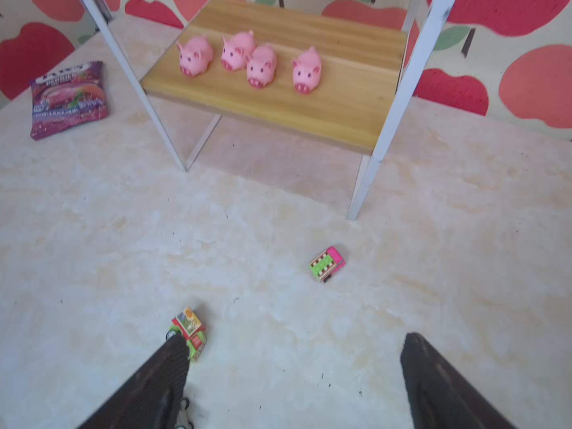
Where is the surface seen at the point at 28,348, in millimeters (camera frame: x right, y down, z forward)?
(-315, 152, 358)

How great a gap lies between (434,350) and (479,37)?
528 mm

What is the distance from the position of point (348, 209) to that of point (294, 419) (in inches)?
10.12

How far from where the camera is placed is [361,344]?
13.51 inches

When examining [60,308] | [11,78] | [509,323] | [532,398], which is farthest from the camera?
[11,78]

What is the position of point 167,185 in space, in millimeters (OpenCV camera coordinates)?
(-192, -47, 449)

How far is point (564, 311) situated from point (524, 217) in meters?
0.12

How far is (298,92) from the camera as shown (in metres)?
0.30

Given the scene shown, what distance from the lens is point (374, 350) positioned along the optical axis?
340 mm

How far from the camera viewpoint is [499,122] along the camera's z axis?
0.48 m

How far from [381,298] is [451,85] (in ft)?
1.31

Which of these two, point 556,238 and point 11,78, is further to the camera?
point 11,78

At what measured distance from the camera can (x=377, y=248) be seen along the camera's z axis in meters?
0.39

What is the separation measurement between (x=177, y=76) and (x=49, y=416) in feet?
1.27

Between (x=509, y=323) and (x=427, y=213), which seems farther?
(x=427, y=213)

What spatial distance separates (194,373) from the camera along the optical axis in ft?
1.11

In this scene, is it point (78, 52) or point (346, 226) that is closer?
point (346, 226)

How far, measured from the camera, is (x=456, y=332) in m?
0.34

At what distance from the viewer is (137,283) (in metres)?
0.39

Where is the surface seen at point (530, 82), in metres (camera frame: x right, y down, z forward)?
(0.417, -0.211, 0.434)

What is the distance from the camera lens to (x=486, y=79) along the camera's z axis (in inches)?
18.03

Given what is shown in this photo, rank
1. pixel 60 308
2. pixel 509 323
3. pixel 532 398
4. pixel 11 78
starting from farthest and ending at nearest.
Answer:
pixel 11 78 → pixel 60 308 → pixel 509 323 → pixel 532 398

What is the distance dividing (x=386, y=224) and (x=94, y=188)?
46.7cm
